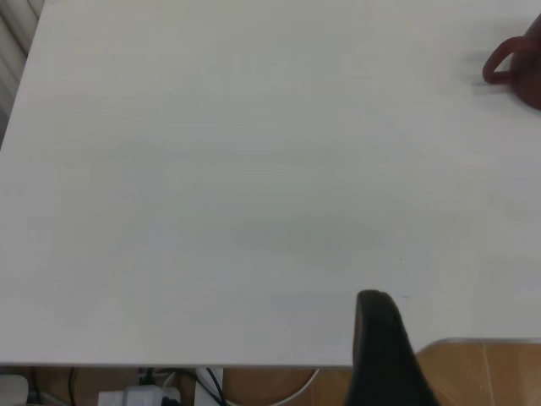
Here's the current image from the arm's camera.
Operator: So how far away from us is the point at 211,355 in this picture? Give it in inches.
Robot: The camera is 17.8 inches from the point at 211,355.
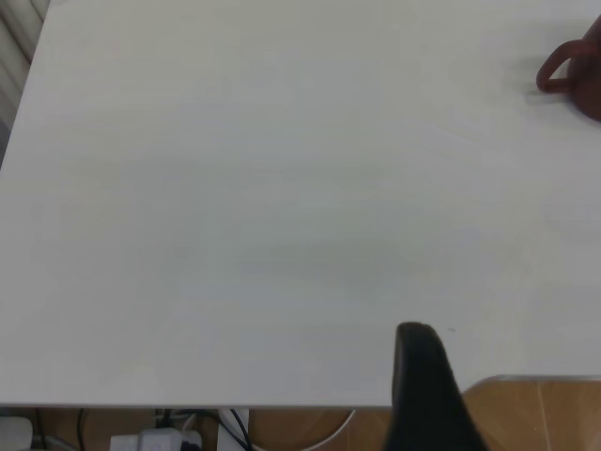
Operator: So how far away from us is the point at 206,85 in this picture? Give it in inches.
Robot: The camera is 22.9 inches from the point at 206,85.
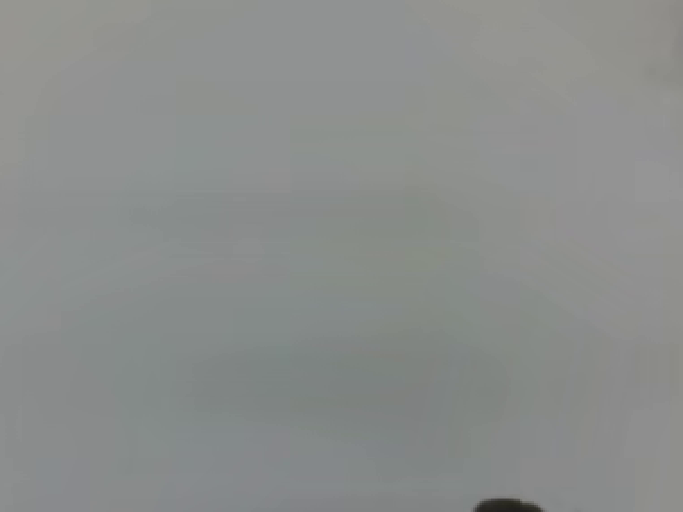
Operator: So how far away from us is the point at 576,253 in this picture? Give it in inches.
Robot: The camera is 20.8 inches from the point at 576,253.
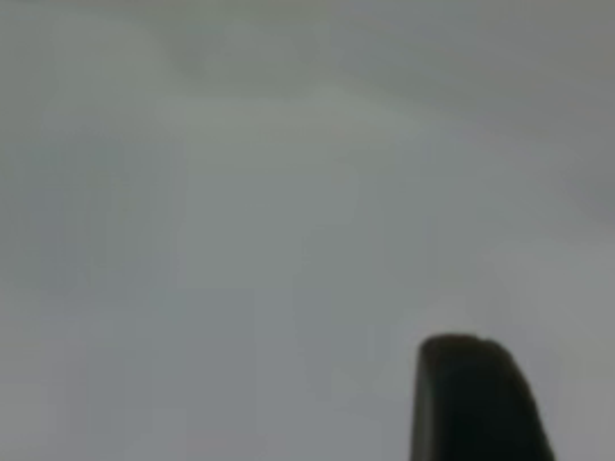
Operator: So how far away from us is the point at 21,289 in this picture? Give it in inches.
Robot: The camera is 10.7 inches from the point at 21,289.
